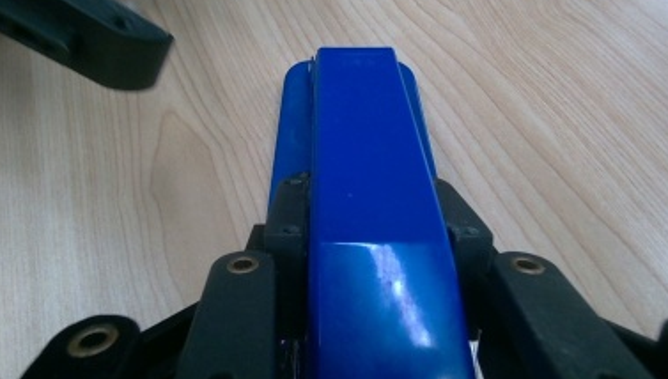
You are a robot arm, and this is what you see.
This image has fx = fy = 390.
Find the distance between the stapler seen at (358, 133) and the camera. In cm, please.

8.5

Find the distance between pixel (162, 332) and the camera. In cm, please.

6.5

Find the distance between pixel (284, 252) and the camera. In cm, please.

7.5

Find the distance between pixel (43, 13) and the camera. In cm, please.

8.3

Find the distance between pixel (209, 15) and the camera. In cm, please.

16.8

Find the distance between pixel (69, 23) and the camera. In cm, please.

8.5

